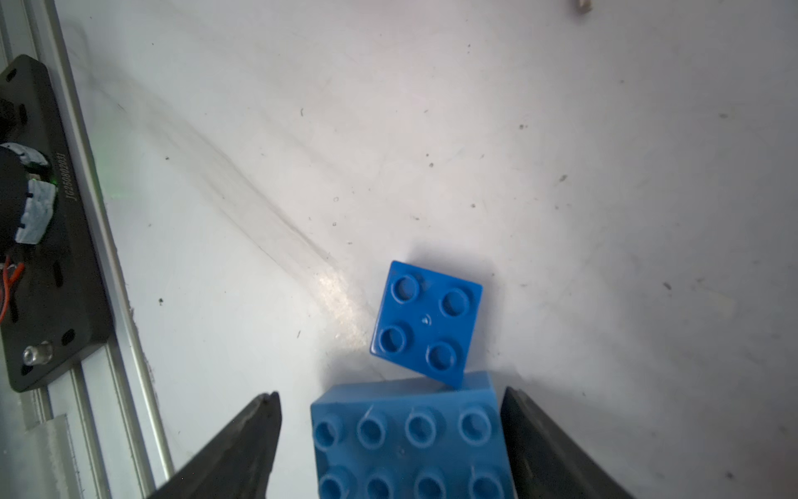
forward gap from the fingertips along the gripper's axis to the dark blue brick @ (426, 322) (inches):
0.3
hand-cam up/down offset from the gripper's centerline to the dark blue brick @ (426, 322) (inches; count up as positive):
1.1
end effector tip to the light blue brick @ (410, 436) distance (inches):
0.6
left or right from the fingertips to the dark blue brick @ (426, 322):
right
